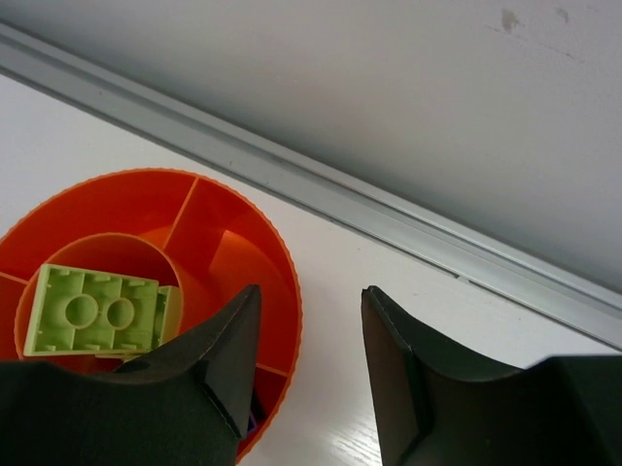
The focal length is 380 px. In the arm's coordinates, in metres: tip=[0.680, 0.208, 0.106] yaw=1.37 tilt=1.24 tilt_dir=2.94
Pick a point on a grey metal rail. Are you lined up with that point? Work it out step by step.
Grey metal rail: at (389, 209)
Where the gripper would land if it went straight down: (308, 333)
Error right in the image ≈ 0.064 m
Error up in the image ≈ 0.099 m
Image right, in the arm's axes = (cos(yaw), sin(yaw)) = (cos(1.37), sin(1.37)) = (0.199, 0.980)
Image up, in the arm's axes = (-sin(yaw), cos(yaw)) = (-0.980, 0.199)
Move = error right · image right + error up · image up = 0.064 · (0.199, 0.980) + 0.099 · (-0.980, 0.199) = (-0.084, 0.082) m
Goal = tip + move = (0.680, 0.208) + (-0.084, 0.082) = (0.596, 0.290) m
Length of the move = √((-0.084)² + 0.082²) = 0.117 m
Lined up (within 0.02 m)? 0.117 ≥ 0.02, so no
